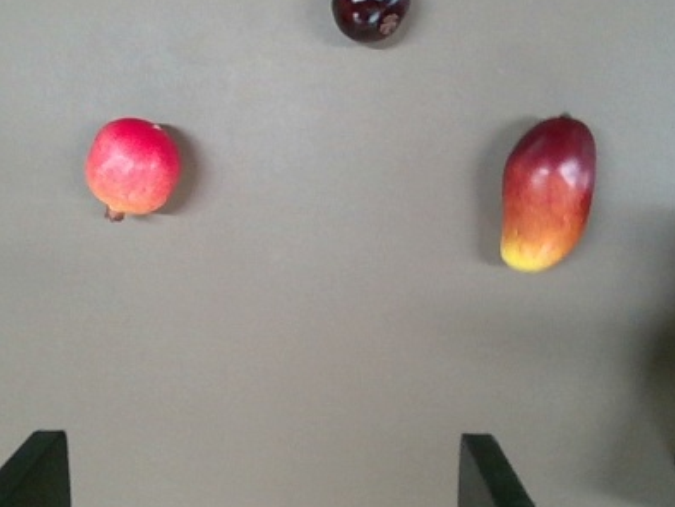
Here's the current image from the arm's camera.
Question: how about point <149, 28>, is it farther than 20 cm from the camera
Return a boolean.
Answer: true

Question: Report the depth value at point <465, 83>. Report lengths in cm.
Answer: 54.3 cm

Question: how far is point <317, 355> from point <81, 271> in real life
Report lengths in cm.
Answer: 23.1 cm

